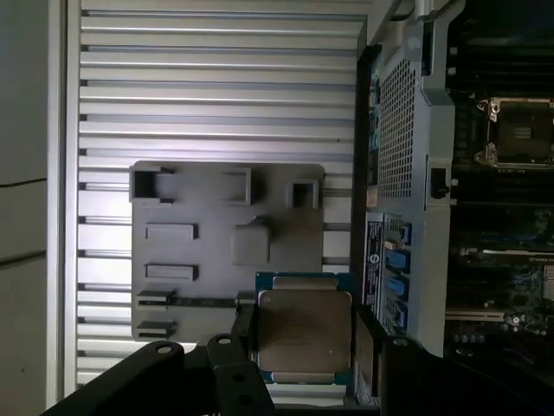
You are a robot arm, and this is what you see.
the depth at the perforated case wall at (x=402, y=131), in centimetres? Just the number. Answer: 26.8
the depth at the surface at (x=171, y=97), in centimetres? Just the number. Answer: 39.2
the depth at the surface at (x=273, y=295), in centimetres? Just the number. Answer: 15.6
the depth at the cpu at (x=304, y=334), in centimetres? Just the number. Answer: 15.6
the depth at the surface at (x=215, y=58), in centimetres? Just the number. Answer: 38.9
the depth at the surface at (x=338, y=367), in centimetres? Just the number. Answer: 15.7
